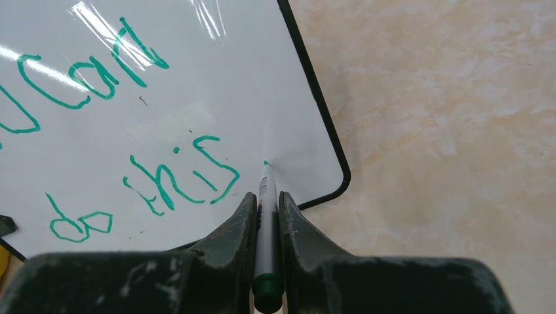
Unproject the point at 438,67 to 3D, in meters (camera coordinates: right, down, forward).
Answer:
(0.154, -0.088, 0.270)

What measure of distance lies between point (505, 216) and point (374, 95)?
147 mm

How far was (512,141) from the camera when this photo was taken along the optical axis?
22.5cm

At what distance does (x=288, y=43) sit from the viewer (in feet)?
0.56

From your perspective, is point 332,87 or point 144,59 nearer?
point 144,59

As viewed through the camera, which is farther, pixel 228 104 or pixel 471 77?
pixel 471 77

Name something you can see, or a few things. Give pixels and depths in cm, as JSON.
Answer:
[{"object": "green marker", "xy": [265, 222], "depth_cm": 11.7}]

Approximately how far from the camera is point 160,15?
0.16 m

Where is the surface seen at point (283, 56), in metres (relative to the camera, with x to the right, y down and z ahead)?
(0.003, -0.063, 0.174)

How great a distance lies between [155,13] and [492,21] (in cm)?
30.4

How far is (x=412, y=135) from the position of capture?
25.1cm

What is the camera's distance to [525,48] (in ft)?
0.83

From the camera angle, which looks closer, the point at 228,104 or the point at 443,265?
the point at 443,265

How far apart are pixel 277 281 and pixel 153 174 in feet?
0.52

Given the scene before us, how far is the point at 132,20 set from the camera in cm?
16.1

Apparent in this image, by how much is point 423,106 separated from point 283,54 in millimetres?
157

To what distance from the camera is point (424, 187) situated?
9.12 inches

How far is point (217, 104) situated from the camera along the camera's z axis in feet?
0.61
